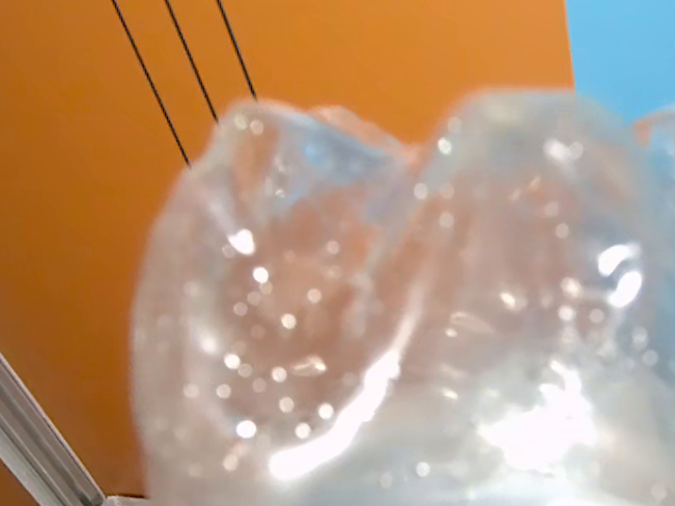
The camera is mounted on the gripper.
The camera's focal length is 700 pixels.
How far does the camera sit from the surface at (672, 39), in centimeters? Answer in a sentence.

Relative to the camera, the surface at (672, 39) sits at a depth of 34.9 cm.

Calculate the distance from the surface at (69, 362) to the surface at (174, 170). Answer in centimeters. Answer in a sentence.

The surface at (174, 170) lies at a distance from the surface at (69, 362) of about 28.1 cm.

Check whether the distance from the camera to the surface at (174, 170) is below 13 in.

no

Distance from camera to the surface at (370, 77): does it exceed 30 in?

no

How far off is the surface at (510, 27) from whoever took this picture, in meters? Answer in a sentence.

The distance between the lens and the surface at (510, 27) is 0.383 m.

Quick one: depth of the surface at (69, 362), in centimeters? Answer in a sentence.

Relative to the camera, the surface at (69, 362) sits at a depth of 72.6 cm.

